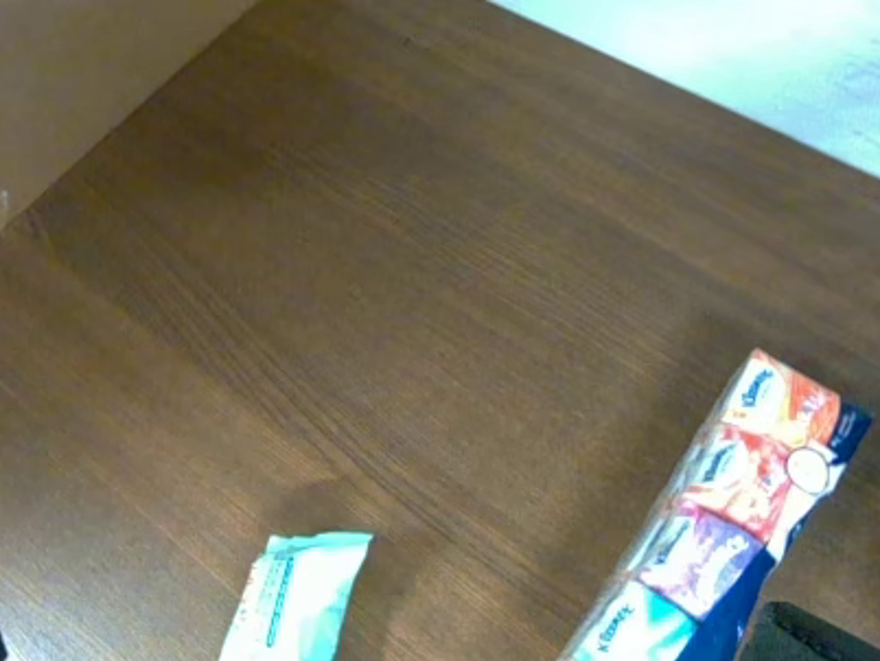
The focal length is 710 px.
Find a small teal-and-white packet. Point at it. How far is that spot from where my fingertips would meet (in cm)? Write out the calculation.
Where the fingertips would meet: pixel (393, 647), depth ≈ 9.5 cm
Small teal-and-white packet: pixel (294, 642), depth ≈ 38.7 cm
Ahead = object depth - fingertip depth = 38.7 - 9.5 = 29.2 cm
Right of the fingertips ≈ -5.7 cm
Down from the fingertips ≈ 10.1 cm
Distance = √(ahead² + right² + down²) = √(29.2² + (-5.7)² + 10.1²) = 31.4 cm
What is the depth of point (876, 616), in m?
0.410
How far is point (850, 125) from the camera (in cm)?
51.9
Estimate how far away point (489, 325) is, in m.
0.506
